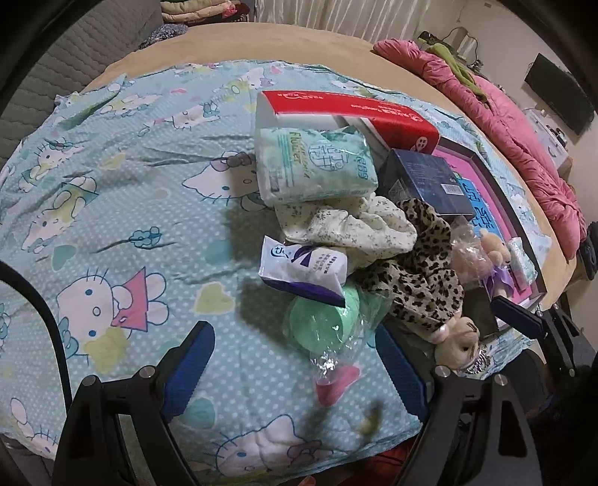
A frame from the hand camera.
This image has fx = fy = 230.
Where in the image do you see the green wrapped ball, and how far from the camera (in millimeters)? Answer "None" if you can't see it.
(321, 325), 125 mm
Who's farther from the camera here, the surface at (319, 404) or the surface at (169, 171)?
the surface at (169, 171)
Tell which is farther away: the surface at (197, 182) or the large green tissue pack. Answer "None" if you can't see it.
the surface at (197, 182)
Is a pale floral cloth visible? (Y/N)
Y
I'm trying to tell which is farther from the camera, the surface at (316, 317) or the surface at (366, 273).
the surface at (366, 273)
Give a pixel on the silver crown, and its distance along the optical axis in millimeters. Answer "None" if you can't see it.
None
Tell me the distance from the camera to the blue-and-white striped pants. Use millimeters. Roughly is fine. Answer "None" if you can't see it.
None
